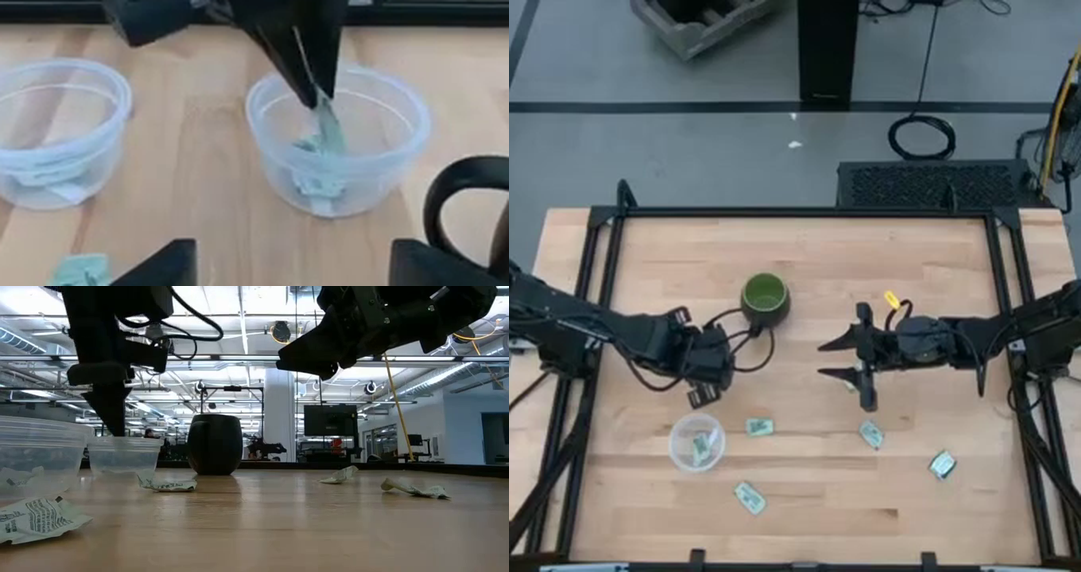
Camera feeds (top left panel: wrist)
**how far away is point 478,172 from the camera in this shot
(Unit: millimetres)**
~247mm

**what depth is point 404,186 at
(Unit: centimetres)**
~37.2cm

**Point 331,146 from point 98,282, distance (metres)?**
~0.159m

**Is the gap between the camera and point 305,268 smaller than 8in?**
nope

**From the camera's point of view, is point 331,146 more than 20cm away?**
yep

